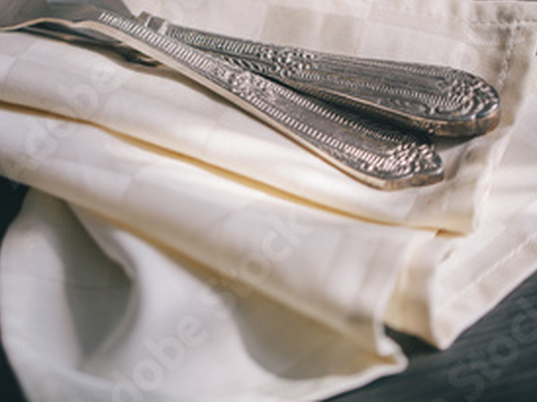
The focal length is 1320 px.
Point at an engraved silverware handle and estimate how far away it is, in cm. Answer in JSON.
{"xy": [287, 110], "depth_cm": 36.6}
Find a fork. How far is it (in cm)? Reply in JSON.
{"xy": [204, 69], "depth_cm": 37.6}
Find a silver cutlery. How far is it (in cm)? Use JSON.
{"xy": [285, 65], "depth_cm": 37.8}
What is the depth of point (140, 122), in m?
0.365
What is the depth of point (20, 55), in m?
0.388
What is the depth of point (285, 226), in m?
0.338
